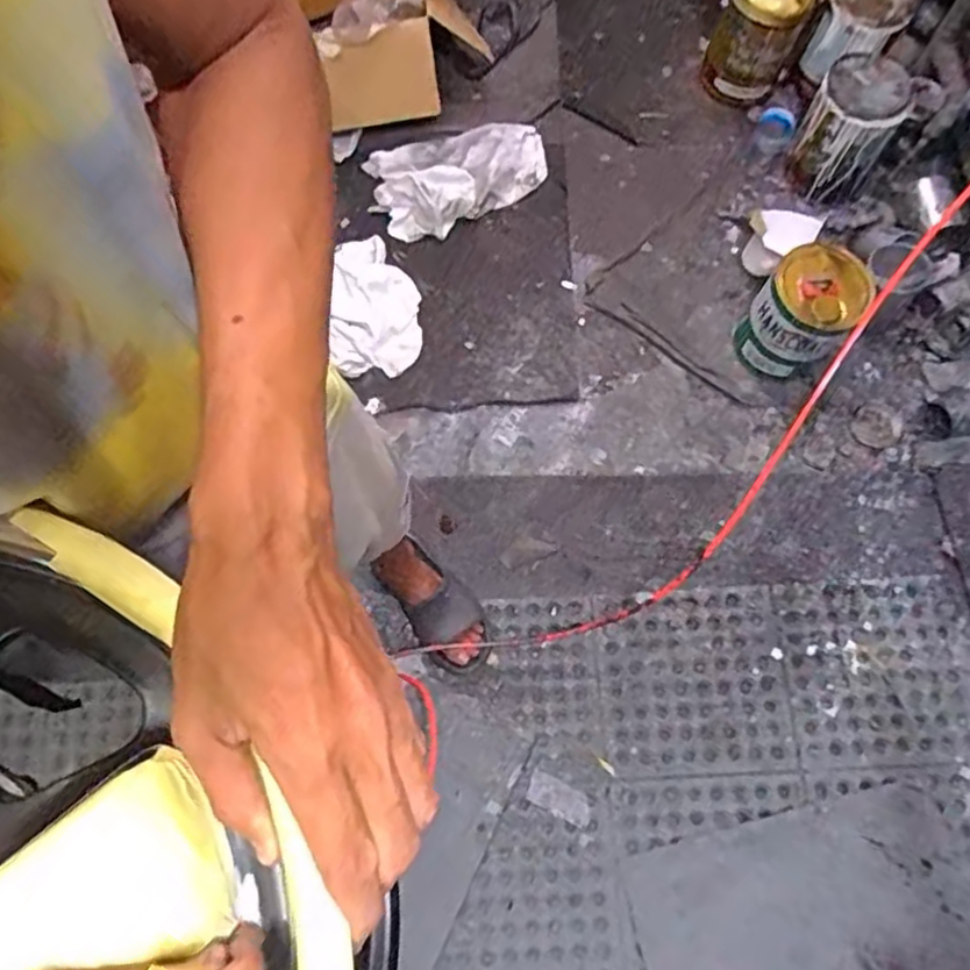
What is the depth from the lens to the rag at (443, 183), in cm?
147.6
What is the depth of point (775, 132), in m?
1.511
